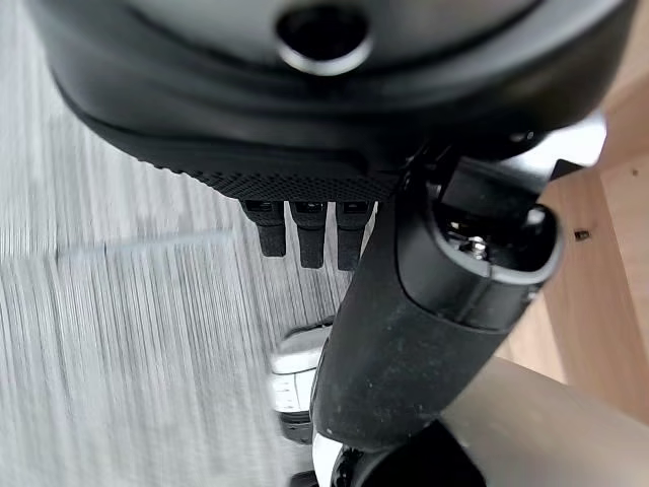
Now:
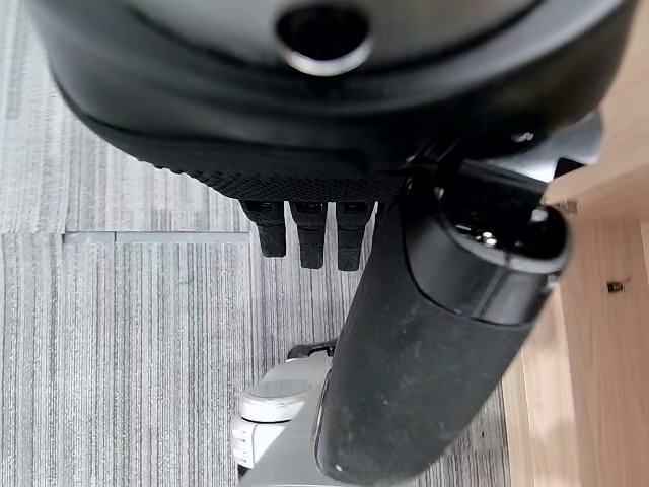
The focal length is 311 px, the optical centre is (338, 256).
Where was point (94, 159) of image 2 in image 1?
[76, 177]
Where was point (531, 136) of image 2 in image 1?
on the gripper
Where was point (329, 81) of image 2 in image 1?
on the gripper
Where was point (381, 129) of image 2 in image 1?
on the gripper
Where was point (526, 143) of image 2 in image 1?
on the gripper
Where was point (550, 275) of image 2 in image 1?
on the gripper
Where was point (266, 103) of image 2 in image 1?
on the gripper
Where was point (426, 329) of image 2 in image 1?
on the gripper
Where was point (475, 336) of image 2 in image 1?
on the gripper
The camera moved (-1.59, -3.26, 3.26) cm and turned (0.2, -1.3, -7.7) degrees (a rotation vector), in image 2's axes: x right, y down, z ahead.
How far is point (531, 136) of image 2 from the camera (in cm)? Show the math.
Match in image 1: it moves with the camera, so can't triangulate
Depth by eye ~ 5.5 cm
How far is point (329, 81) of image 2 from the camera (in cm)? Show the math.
Match in image 1: it moves with the camera, so can't triangulate
Depth by eye ~ 4.7 cm
